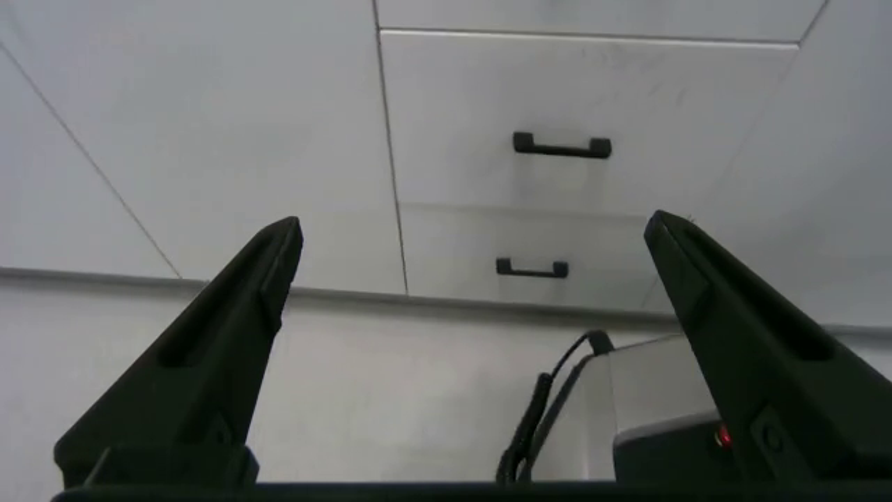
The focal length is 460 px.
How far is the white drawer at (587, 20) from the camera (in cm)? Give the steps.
Real size ≈ 36.2 cm
Endpoints: (379, 20), (811, 20)
Apparent size = 811 − 379 = 432 px
Distance from the camera = focal length × real size / apparent size = 460 × 36.2 / 432 = 38.5 cm
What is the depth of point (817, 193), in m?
0.505
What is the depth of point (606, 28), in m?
0.387
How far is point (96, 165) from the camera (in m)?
0.548
